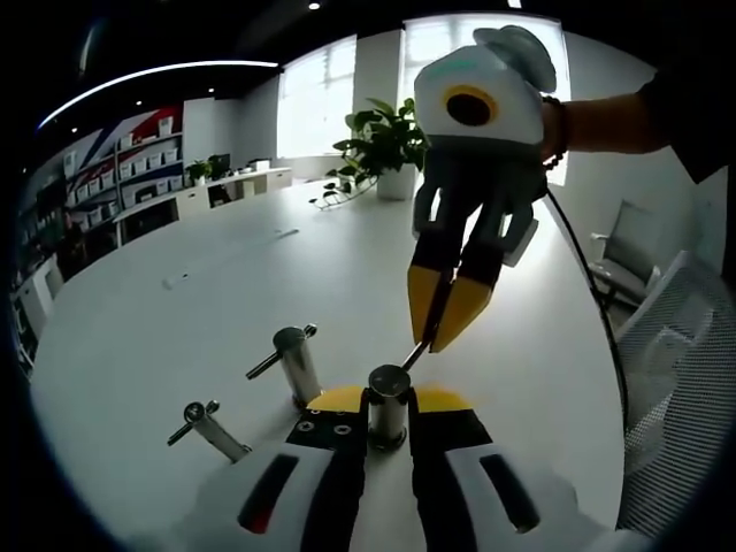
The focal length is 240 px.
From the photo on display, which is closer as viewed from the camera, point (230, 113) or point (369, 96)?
point (369, 96)

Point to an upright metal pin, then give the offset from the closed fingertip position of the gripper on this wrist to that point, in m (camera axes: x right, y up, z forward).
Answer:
[388,405], offset (-0.001, -0.002, -0.008)

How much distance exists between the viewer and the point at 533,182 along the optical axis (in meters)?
0.116

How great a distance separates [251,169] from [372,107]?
6.925ft

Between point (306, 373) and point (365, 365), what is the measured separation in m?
0.070

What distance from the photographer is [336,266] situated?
0.352m

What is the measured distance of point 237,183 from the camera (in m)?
3.060

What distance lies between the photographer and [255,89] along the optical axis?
3.376 meters

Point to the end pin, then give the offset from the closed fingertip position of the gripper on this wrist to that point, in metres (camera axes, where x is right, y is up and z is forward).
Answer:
[209, 429], offset (-0.089, -0.015, -0.036)

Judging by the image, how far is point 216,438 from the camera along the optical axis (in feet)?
0.273

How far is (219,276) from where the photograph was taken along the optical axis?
0.314 metres

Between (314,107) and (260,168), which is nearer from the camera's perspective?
(314,107)

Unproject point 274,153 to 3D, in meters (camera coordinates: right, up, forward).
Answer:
(-2.023, 2.344, 3.744)

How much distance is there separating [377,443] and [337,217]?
532mm

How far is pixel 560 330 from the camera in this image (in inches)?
9.15

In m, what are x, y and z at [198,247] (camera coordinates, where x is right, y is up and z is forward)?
(-0.401, 0.070, 0.413)

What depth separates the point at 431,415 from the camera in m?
0.080

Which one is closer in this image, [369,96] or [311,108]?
[369,96]

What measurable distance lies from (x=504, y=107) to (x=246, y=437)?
251 millimetres
